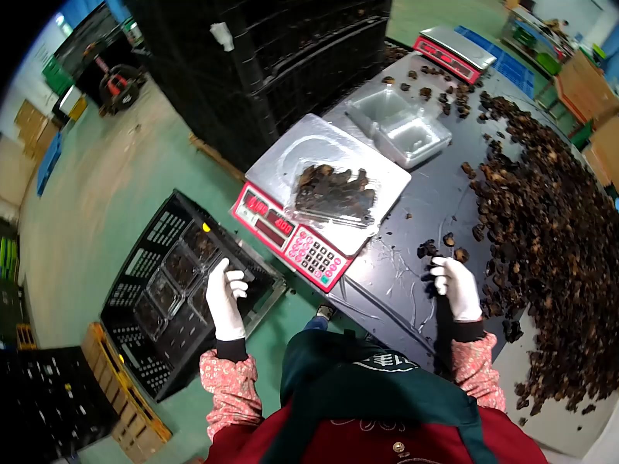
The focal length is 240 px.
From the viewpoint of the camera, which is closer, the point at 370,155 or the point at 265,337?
the point at 370,155

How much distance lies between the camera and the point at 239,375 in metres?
0.34

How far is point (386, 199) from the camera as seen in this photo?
442 millimetres

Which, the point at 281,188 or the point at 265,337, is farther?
the point at 265,337

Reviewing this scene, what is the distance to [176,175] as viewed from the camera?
1.63 meters

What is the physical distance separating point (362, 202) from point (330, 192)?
0.195ft

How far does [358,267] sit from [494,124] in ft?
2.33

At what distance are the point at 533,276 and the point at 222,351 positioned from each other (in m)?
0.78

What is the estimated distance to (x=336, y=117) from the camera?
0.64 metres

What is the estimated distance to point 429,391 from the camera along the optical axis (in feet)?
0.71

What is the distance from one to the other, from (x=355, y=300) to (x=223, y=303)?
11.30 inches

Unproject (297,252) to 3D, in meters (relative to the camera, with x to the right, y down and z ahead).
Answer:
(-0.027, 0.045, 0.507)

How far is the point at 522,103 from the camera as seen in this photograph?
1.938 ft

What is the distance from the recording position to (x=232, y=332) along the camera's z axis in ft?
1.19

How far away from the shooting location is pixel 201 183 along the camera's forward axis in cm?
156.5

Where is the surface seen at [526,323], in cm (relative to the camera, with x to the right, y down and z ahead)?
(60.8, 25.8, 42.0)

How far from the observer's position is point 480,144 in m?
0.57

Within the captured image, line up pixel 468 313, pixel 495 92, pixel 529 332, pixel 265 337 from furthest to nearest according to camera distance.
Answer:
pixel 265 337 → pixel 495 92 → pixel 529 332 → pixel 468 313

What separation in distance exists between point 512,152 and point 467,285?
0.59m

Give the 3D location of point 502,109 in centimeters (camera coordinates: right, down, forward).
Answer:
(67.5, -46.3, 55.1)

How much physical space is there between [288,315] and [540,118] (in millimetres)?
1606

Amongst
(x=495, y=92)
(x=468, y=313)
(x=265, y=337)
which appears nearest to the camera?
(x=468, y=313)

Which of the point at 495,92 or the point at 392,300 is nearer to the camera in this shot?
the point at 392,300
